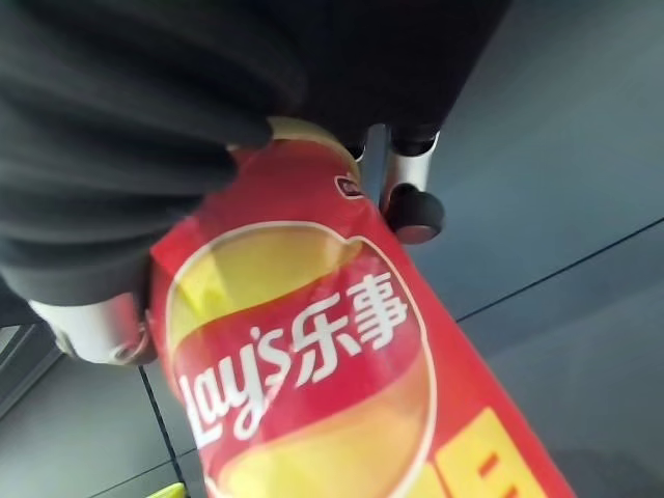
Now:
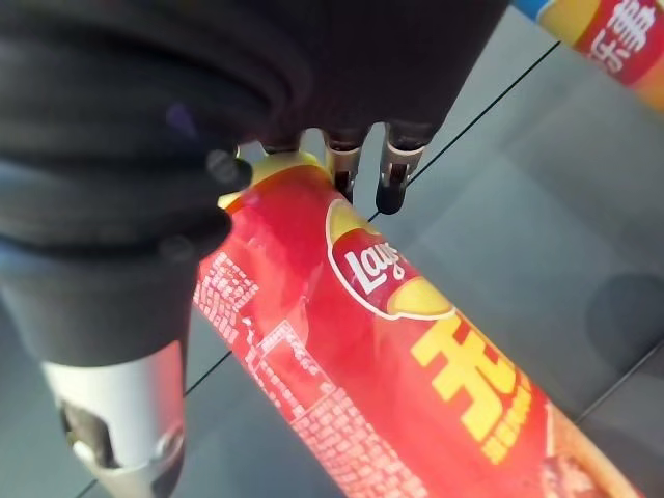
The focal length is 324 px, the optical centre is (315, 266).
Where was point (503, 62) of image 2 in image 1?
out of view
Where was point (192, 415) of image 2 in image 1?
hidden
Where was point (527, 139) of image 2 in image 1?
out of view
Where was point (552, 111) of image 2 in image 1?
out of view
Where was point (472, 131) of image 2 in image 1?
out of view
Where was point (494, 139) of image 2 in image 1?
out of view
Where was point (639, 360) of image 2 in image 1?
out of view
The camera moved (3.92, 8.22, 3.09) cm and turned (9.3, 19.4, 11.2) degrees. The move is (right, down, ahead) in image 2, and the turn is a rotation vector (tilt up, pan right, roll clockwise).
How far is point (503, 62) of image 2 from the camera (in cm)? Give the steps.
In image 1: out of view, so can't triangulate
Depth ~ 27.6 cm
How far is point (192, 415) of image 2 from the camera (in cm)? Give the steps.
In image 1: hidden, so can't triangulate
Depth ~ 28.5 cm
